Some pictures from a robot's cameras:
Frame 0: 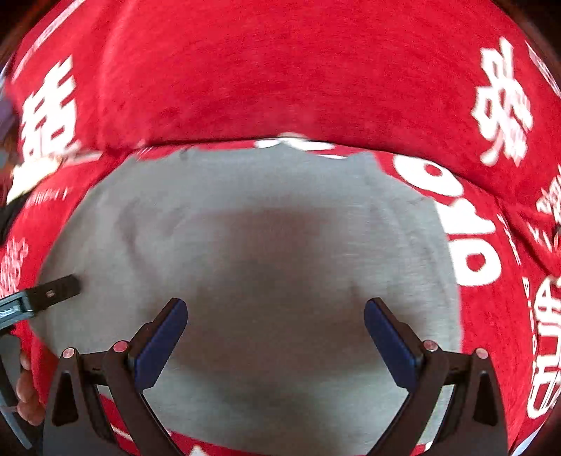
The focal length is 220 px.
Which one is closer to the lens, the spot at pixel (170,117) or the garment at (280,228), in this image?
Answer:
The garment at (280,228)
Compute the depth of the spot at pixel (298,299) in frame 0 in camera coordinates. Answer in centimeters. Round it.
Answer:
15 cm
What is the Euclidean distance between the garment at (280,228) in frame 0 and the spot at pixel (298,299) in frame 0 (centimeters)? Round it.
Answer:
6 cm
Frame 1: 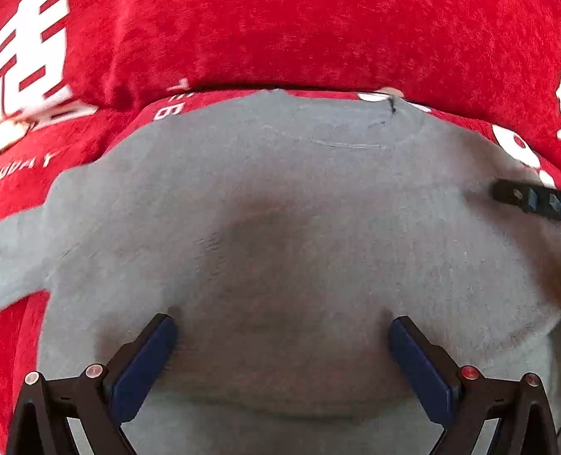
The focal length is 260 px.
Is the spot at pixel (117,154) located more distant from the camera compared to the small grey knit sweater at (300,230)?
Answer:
Yes
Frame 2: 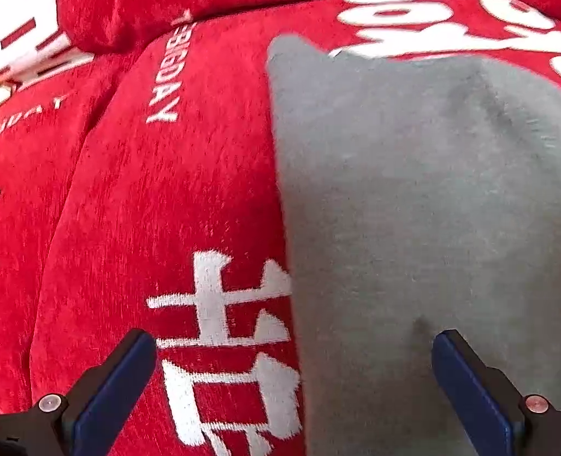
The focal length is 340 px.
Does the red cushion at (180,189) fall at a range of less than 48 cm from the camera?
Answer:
Yes
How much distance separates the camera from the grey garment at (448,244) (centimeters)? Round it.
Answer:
13 cm
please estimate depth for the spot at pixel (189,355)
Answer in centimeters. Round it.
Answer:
18 cm
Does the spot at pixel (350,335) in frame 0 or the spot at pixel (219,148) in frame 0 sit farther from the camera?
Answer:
The spot at pixel (219,148) in frame 0
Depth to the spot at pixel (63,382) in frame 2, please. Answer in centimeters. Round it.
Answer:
19 cm
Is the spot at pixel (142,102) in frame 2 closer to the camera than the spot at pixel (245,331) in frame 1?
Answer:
No
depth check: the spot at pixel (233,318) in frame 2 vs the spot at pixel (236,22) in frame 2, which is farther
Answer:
The spot at pixel (236,22) in frame 2
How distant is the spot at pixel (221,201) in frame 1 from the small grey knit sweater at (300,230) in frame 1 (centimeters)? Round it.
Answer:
5 cm
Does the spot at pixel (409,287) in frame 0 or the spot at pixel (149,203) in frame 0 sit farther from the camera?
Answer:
The spot at pixel (149,203) in frame 0
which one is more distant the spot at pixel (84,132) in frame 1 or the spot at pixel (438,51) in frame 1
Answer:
The spot at pixel (84,132) in frame 1
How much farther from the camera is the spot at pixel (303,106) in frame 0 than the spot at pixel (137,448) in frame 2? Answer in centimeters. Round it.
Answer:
4 cm
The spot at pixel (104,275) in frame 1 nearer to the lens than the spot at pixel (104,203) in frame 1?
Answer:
Yes
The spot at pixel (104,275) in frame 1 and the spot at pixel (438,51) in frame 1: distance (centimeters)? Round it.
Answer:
34 cm
